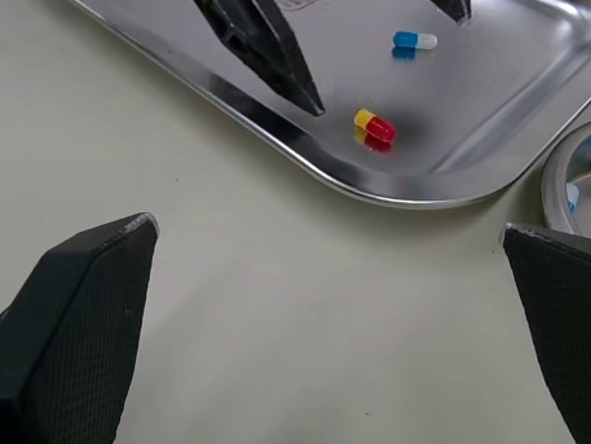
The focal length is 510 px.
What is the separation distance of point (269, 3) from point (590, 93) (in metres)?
0.121

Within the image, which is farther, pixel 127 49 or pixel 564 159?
pixel 127 49

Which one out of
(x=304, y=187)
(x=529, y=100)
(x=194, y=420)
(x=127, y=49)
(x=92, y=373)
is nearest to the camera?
(x=92, y=373)

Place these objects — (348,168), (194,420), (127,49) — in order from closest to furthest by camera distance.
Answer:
(194,420)
(348,168)
(127,49)

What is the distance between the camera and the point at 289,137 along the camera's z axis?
0.172 m

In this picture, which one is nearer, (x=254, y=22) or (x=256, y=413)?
(x=256, y=413)

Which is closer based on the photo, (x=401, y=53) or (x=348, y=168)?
(x=348, y=168)

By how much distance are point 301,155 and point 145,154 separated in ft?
0.241

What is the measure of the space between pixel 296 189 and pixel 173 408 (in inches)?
3.40

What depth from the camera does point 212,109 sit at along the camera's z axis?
0.218 m

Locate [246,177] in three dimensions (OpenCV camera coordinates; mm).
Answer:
(-19, -17, 194)

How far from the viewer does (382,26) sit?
252mm

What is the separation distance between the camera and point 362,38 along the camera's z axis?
0.808 feet

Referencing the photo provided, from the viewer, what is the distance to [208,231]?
180mm

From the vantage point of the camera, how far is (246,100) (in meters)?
0.187

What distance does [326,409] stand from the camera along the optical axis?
142 mm

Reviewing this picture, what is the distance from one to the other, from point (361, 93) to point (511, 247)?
0.442 feet

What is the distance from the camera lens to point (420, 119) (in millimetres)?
209

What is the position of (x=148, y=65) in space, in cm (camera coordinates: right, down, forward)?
(-7.1, -7.5, 23.9)

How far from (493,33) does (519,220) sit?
11.8 cm

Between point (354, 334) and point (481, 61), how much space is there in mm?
151

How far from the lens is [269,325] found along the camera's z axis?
15.7 cm

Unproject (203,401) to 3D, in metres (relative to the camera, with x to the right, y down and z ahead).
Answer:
(-0.026, 0.051, 0.144)
